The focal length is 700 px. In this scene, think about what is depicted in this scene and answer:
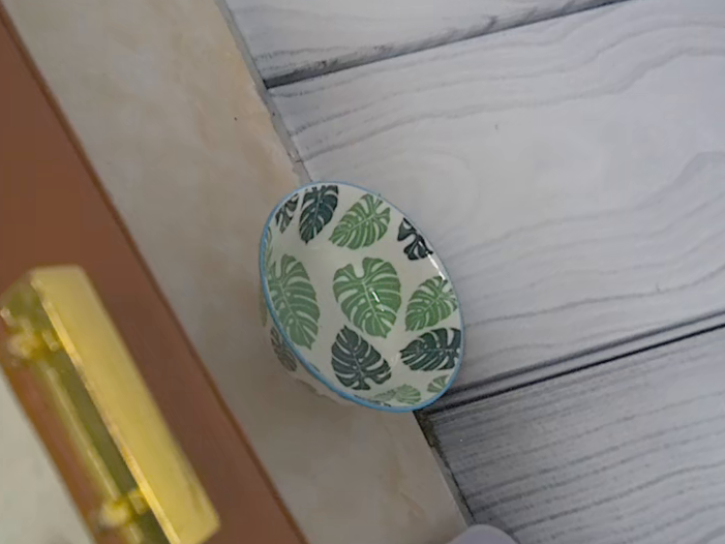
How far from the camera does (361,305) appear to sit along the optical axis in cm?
38.4

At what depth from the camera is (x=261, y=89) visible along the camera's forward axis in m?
0.441

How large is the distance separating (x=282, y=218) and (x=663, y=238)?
0.185 m

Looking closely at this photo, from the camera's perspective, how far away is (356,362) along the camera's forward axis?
1.216 feet

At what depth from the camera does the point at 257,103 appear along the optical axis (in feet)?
1.436

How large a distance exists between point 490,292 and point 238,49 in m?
0.218

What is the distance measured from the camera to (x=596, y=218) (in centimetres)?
34.3

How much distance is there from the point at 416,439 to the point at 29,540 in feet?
1.003

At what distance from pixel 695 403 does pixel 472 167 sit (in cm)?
15.1

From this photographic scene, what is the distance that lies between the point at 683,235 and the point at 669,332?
0.043 meters

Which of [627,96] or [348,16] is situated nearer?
[627,96]

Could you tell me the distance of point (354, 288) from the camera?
0.383 meters

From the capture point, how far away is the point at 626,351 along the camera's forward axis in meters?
0.343

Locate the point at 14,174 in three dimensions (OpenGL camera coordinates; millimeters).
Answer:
(-43, 11, -83)

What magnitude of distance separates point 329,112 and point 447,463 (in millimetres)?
204

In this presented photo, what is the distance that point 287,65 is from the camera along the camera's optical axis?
428 millimetres

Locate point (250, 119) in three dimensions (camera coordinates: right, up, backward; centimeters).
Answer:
(-7.0, 8.6, -42.9)

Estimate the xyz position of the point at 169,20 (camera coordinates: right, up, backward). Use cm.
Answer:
(-12.0, 14.3, -42.6)

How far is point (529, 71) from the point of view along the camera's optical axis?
0.352 m
